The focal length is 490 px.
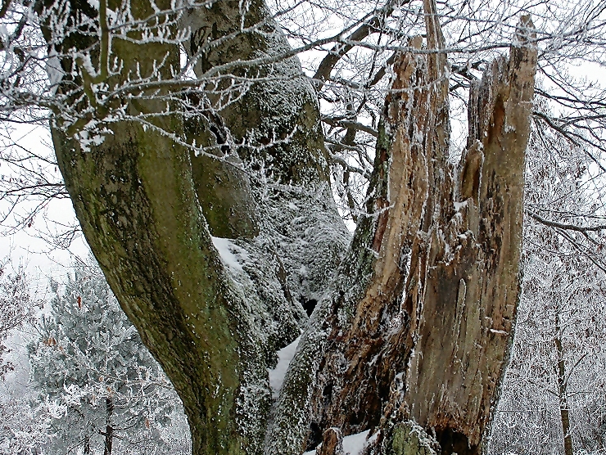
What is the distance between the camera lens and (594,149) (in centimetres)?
425

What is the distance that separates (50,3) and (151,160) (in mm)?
829

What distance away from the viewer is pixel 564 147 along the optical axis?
446 cm

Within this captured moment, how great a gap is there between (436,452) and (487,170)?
1407mm

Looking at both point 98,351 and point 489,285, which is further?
point 98,351

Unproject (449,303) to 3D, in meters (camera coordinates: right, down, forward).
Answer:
(0.73, 0.38, 2.34)

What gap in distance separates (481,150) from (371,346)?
44.6 inches

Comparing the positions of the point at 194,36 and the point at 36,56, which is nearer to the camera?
the point at 36,56

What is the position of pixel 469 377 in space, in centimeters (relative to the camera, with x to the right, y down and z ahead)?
(82, 74, 229)

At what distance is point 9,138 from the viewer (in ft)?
12.1

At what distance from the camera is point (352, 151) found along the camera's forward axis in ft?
16.6

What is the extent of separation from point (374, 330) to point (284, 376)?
660 millimetres

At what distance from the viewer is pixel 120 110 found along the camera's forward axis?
2144mm

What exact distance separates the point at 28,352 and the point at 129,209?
14665 mm

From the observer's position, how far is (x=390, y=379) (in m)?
2.34

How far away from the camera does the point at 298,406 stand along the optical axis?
7.96ft

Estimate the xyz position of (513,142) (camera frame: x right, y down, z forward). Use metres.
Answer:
(1.05, -0.42, 2.37)

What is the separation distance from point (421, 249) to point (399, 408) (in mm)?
777

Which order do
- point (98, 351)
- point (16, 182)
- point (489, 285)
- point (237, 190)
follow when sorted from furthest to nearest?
point (98, 351), point (16, 182), point (237, 190), point (489, 285)

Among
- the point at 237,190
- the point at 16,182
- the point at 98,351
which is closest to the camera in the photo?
the point at 237,190

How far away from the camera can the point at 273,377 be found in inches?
108

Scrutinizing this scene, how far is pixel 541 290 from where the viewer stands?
734cm
